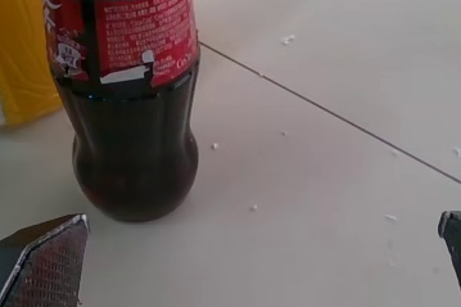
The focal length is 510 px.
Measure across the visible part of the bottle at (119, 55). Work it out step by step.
Real size ≈ 5.3 cm
Endpoints: (50, 62), (198, 48)
Size in pixels = sqrt((198 - 50)^2 + (62 - 48)^2) = 149 px
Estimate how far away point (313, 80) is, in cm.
30.9
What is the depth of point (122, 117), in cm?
18.3
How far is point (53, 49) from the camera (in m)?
0.172
